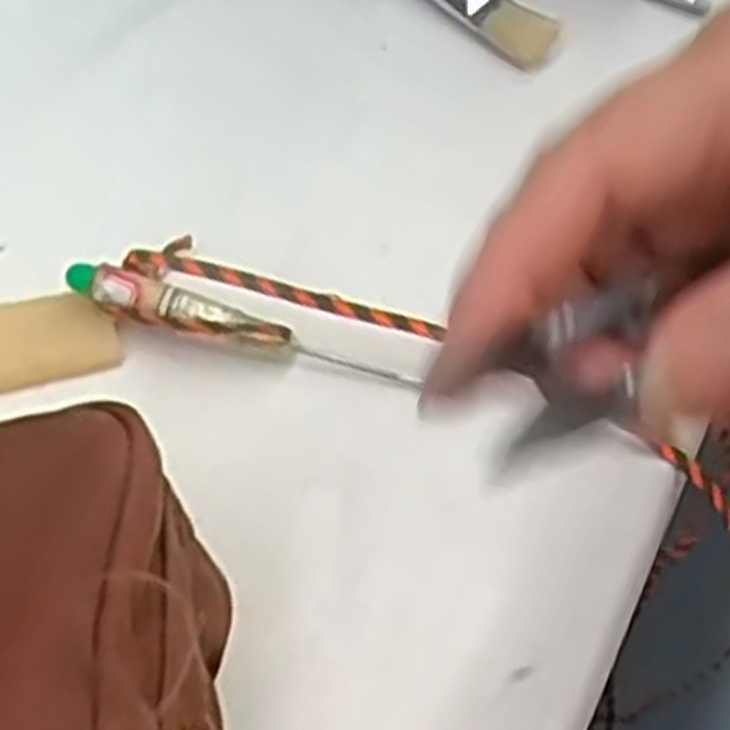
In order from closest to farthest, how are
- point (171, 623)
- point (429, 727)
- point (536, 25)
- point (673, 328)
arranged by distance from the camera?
point (673, 328), point (171, 623), point (429, 727), point (536, 25)

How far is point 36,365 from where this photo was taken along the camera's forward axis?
34.7cm

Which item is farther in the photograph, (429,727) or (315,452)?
(315,452)

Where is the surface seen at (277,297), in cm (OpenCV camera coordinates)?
(-2.5, -2.0, 34.8)

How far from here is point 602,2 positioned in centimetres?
49.3

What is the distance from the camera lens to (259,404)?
0.345 metres

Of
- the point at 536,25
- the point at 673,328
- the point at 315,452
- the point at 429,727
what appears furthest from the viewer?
the point at 536,25

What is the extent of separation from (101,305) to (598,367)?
0.196m

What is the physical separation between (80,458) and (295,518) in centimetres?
11.3

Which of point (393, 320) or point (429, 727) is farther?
point (393, 320)

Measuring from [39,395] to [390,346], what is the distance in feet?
0.326

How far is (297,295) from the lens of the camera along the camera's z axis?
347 millimetres

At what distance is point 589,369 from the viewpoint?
195mm

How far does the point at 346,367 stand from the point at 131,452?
0.465ft

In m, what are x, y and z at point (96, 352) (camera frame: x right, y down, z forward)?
(-0.077, -0.004, 0.350)

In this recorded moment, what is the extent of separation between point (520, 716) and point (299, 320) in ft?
0.426

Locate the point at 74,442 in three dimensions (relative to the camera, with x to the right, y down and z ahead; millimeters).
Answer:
(-51, 13, 212)

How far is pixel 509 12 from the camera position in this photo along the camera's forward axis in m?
0.462

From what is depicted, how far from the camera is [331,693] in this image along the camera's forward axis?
28.5 cm

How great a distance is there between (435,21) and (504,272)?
31.9 cm

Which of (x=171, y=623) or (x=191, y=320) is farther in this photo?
(x=191, y=320)

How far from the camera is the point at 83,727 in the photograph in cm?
16.7

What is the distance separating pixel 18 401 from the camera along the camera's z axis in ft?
1.116
